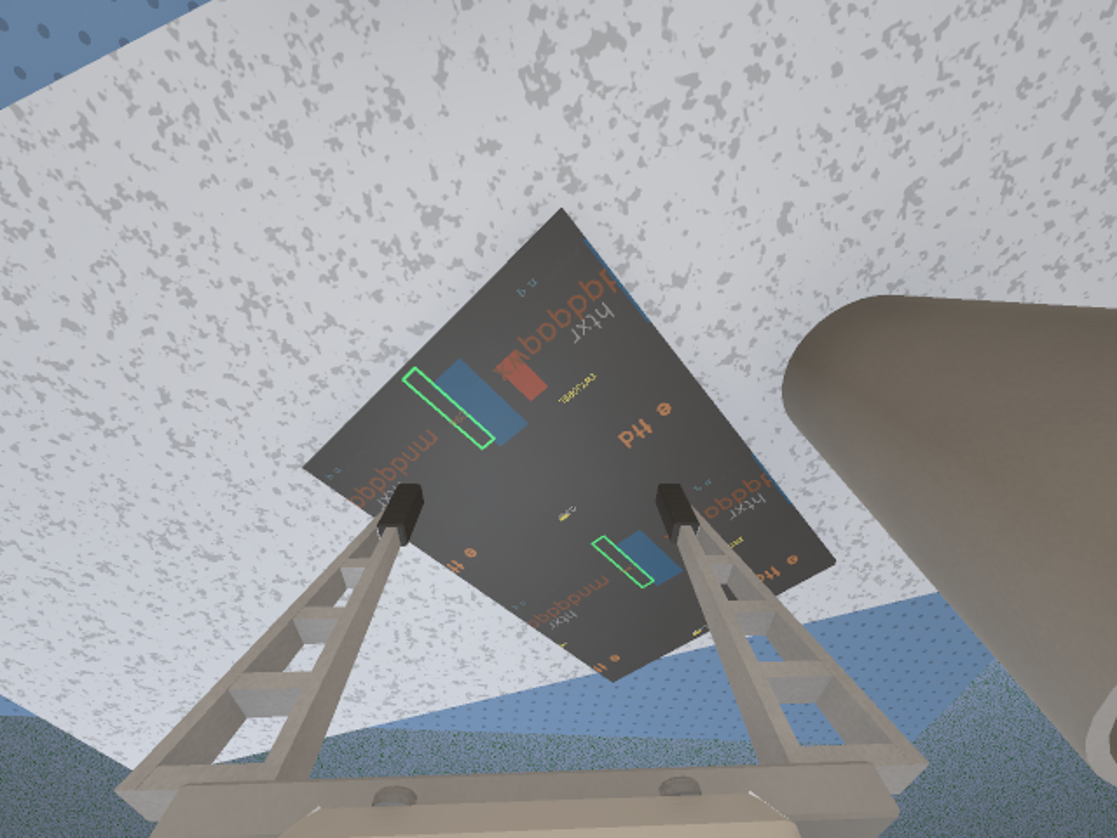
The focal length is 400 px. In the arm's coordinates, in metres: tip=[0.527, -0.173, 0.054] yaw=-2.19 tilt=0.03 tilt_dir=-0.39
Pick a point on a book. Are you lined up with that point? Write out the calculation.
Book: at (568, 460)
Spot straight below the gripper: (541, 455)
Gap right in the picture ≈ 0.009 m
Gap up in the picture ≈ -0.002 m
Picture right, in the arm's axes = (cos(yaw), sin(yaw)) = (cos(-2.19), sin(-2.19)) = (-0.580, -0.814)
Picture up, in the arm's axes = (-sin(yaw), cos(yaw)) = (0.814, -0.580)
Move = gap right × picture right + gap up × picture up = 0.009 × (-0.580, -0.814) + (-0.002) × (0.814, -0.580) = (-0.007, -0.006) m
Target = tip + move = (0.527, -0.173) + (-0.007, -0.006) = (0.520, -0.179) m
Length of the move = √((-0.007)² + (-0.006)²) = 0.009 m
Lined up (within 0.02 m)? 0.009 < 0.02, so yes
